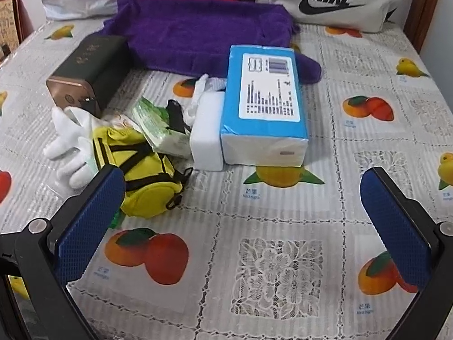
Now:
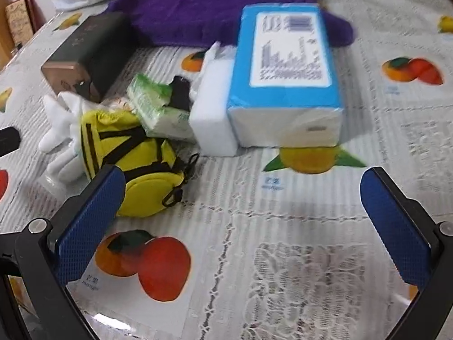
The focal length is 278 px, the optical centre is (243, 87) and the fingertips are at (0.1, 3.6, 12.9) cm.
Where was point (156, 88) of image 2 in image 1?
[157, 111]
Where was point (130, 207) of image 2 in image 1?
[138, 209]
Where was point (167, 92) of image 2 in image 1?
[165, 115]
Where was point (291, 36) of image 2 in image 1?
[271, 77]
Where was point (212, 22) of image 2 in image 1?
[202, 55]
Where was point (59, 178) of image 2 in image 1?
[70, 183]
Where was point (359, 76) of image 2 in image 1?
[323, 110]
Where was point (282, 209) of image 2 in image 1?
[259, 213]
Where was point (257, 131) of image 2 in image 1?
[241, 153]
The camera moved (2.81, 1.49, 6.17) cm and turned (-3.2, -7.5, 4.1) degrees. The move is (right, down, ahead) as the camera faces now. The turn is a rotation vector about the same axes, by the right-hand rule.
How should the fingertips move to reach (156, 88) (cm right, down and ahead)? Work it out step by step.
In image 1: (157, 111)
Lens distortion: small
Corrected for the turn = (157, 111) rotated by (3.2, 7.5, -4.1) degrees = (197, 100)
Shift in x = 197 - 156 = 41 px
Pixels from centre = 197 - 243 = -46 px
Depth = (focal length · move right - pixels from centre · move ahead) / shift = (278 · 2.81 - (-46) · 6.17) / 41 = (781.18 - (-283.82)) / 41 = 1065 / 41 = 26.0 cm
Right of the camera ≈ -8.4 cm
Down from the camera ≈ 0.0 cm
From the fingertips = (right, down, depth) - fingertips = (-8.4, 0.0, 26.0) - (0.1, 3.6, 12.9) = (-8.5, -3.6, 13.1) cm
Between the fingers? no
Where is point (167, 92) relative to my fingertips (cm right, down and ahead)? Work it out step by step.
In image 1: (165, 115)
Lens distortion: small
Corrected for the turn = (165, 115) rotated by (3.2, 7.5, -4.1) degrees = (205, 103)
Shift in x = 205 - 167 = 38 px
Pixels from centre = 205 - 243 = -38 px
Depth = (focal length · move right - pixels from centre · move ahead) / shift = (278 · 2.81 - (-38) · 6.17) / 38 = (781.18 - (-234.46)) / 38 = 1015.64 / 38 = 26.7 cm
Right of the camera ≈ -7.6 cm
Down from the camera ≈ 0.5 cm
From the fingertips = (right, down, depth) - fingertips = (-7.6, 0.5, 26.7) - (0.1, 3.6, 12.9) = (-7.7, -3.1, 13.8) cm
Between the fingers? no
